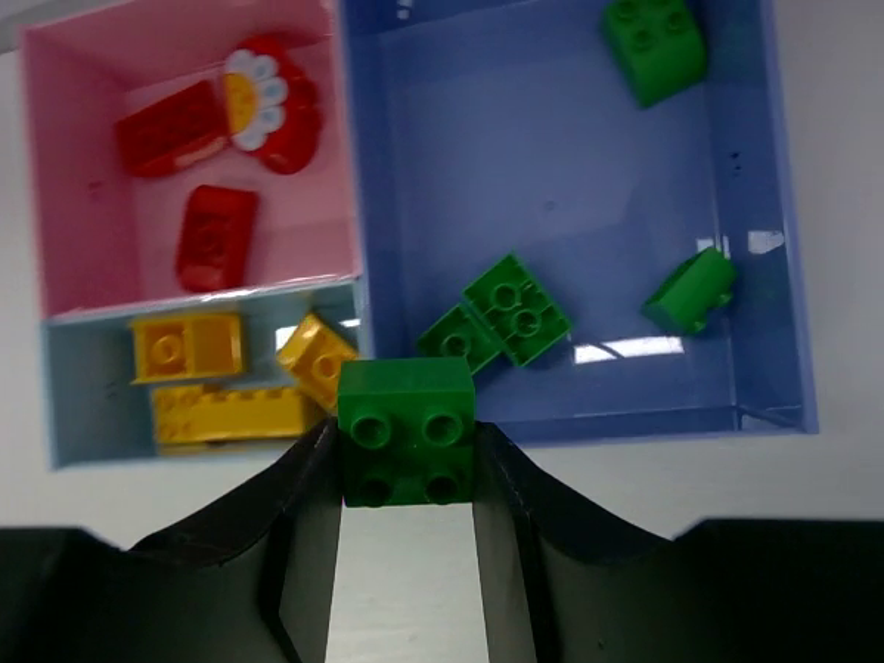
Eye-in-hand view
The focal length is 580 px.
Is the red lego at [220, 213]'s pixel x-coordinate greater than half the image width?
no
If the green brick at [508, 299] were in the middle of the frame, which direction, left or right, would the camera turn to put the yellow-orange lego at [315, 353] there instead?
left
Would shifting the green brick at [508, 299] to the left, in the camera's view, reduce its clearance from the red lego at [220, 213]?
yes
